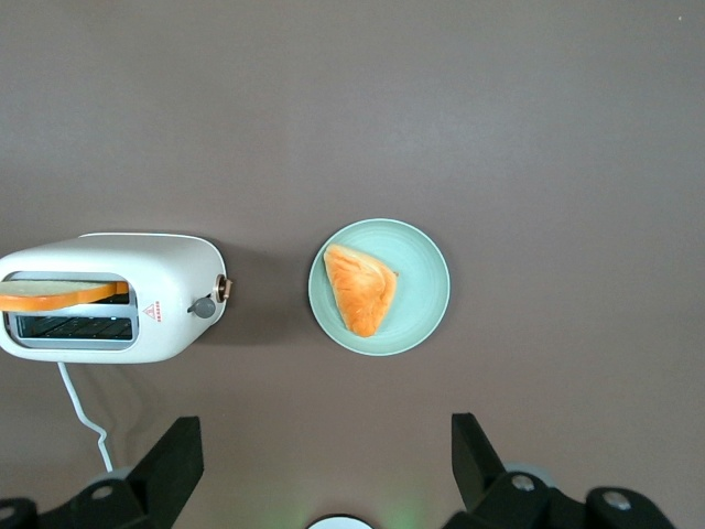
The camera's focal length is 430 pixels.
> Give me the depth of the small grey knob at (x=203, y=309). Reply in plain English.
The small grey knob at (x=203, y=309) is at a depth of 47.6 cm.
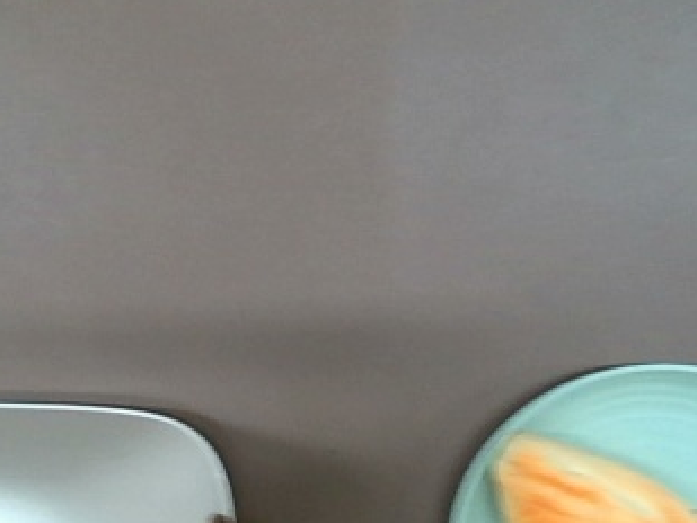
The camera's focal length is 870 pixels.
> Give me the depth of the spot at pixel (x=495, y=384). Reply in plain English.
The spot at pixel (x=495, y=384) is at a depth of 44.3 cm.
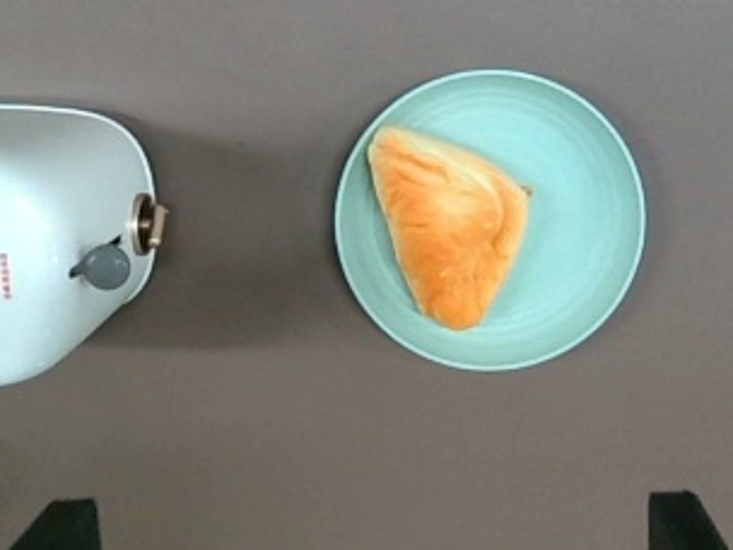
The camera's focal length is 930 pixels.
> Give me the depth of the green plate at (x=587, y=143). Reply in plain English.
The green plate at (x=587, y=143) is at a depth of 58.0 cm.
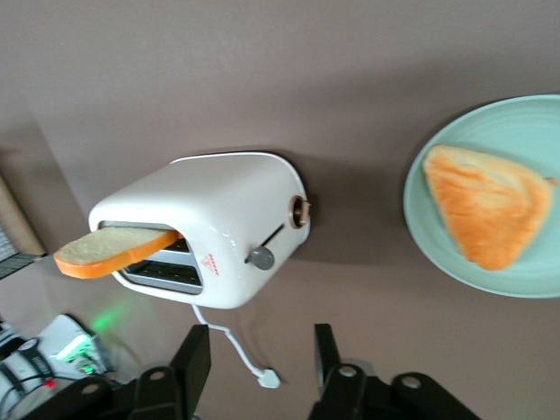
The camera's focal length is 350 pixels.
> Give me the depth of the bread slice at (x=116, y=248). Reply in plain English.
The bread slice at (x=116, y=248) is at a depth of 33.0 cm.
